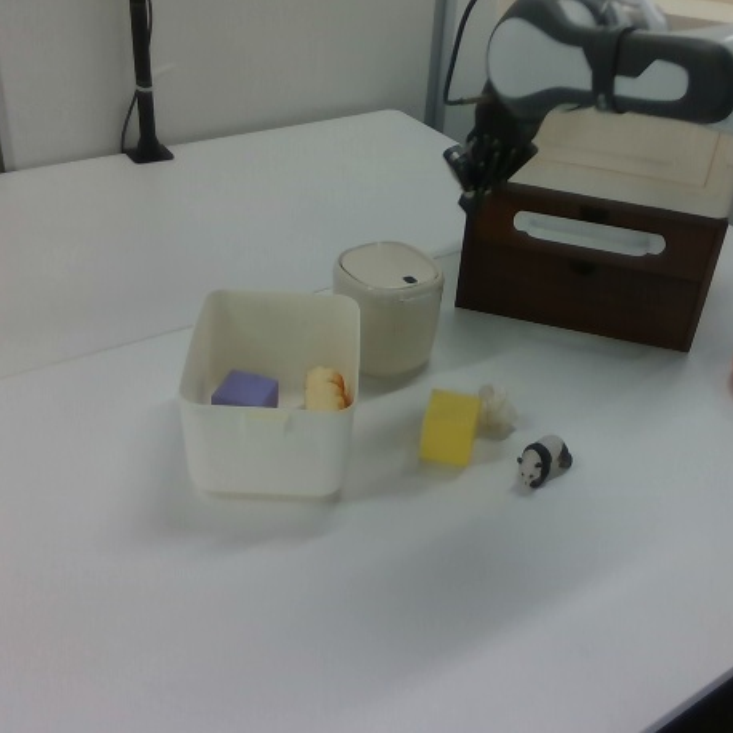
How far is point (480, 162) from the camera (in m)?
1.092
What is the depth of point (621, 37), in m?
0.775
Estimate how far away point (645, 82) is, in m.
0.765
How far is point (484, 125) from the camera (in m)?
1.052
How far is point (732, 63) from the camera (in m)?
0.720
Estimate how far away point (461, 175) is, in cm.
108.8
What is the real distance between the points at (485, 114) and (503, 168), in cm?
8.7
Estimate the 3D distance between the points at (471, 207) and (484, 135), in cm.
11.6
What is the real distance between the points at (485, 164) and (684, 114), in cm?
36.8
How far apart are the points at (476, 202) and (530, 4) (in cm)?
33.3
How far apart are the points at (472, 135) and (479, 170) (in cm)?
5.1
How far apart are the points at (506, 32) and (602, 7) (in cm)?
9.4
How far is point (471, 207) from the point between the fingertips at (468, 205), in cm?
1.6
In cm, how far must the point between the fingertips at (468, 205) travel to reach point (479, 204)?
1.7
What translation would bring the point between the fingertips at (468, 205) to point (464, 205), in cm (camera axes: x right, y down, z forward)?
-0.5, 0.3, -1.8
